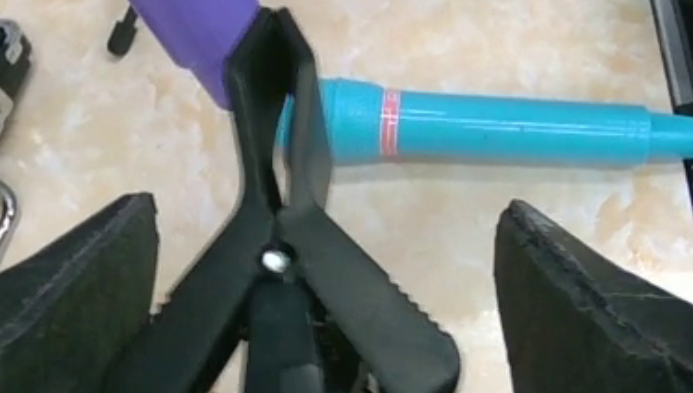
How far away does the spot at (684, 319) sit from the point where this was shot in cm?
9.3

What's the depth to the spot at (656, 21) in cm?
48.4

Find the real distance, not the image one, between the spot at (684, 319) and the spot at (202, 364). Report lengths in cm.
6.7

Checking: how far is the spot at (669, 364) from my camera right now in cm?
7.8

